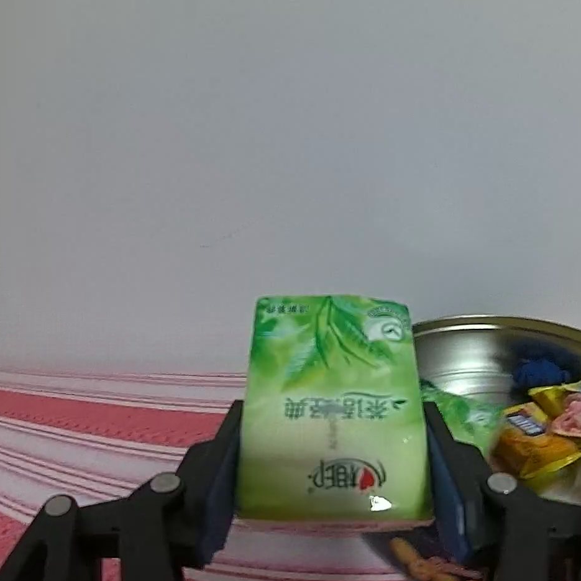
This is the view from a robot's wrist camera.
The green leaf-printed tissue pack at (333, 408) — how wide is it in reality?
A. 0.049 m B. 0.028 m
A
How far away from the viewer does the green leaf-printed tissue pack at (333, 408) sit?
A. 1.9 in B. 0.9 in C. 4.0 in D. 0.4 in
C
